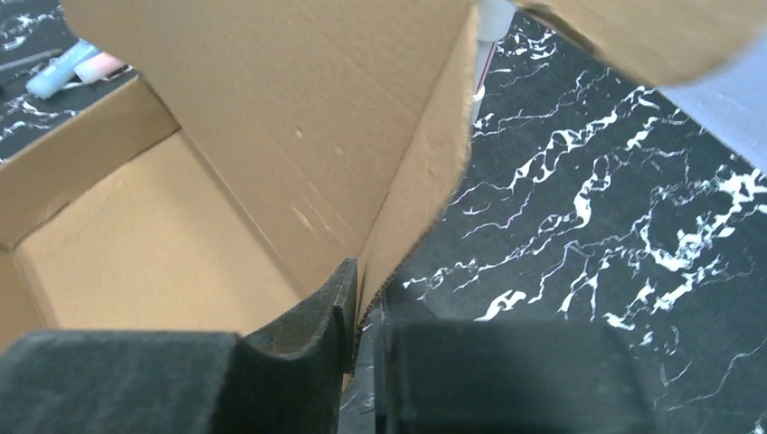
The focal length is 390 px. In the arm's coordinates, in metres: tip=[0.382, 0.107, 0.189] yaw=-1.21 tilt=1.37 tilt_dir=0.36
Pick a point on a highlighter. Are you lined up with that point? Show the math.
Highlighter: pixel (94, 72)
Where the gripper would land, going straight down: (368, 350)
Gap right in the picture ≈ -0.292 m
Gap up in the picture ≈ 0.280 m
Picture right, in the arm's axes = (cos(yaw), sin(yaw)) = (cos(-1.21), sin(-1.21)) = (0.353, -0.936)
Picture up, in the arm's axes = (-sin(yaw), cos(yaw)) = (0.936, 0.353)
Move = gap right × picture right + gap up × picture up = -0.292 × (0.353, -0.936) + 0.280 × (0.936, 0.353) = (0.159, 0.372) m
Goal = tip + move = (0.382, 0.107) + (0.159, 0.372) = (0.541, 0.479) m
Length of the move = √(0.159² + 0.372²) = 0.405 m
Lined up (within 0.02 m)? 0.405 ≥ 0.02, so no
